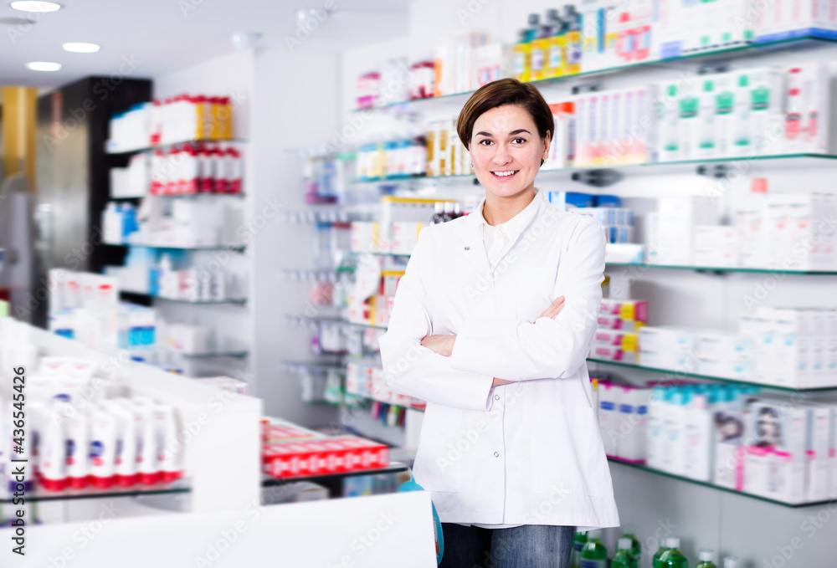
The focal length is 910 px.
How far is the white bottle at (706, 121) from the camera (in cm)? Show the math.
Edges: (705, 75), (705, 158)
Physical span ≈ 29.8 cm
Apparent span = 158 - 75 = 83 px
Depth = focal length × physical span / apparent span = 910 × 29.8 / 83 = 326.7 cm
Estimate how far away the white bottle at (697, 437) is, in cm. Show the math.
Edges: (699, 392), (696, 480)
Physical span ≈ 31.5 cm
Apparent span = √((699 - 696)² + (480 - 392)²) = 88 px
Depth = focal length × physical span / apparent span = 910 × 31.5 / 88 = 325.7 cm
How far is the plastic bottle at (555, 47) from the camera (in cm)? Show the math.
Edges: (555, 9), (556, 76)
Physical span ≈ 29.6 cm
Apparent span = √((556 - 555)² + (76 - 9)²) = 67 px
Depth = focal length × physical span / apparent span = 910 × 29.6 / 67 = 402.0 cm
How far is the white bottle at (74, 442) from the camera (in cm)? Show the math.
Edges: (74, 406), (79, 489)
Physical span ≈ 17.6 cm
Apparent span = √((79 - 74)² + (489 - 406)²) = 83 px
Depth = focal length × physical span / apparent span = 910 × 17.6 / 83 = 193.0 cm
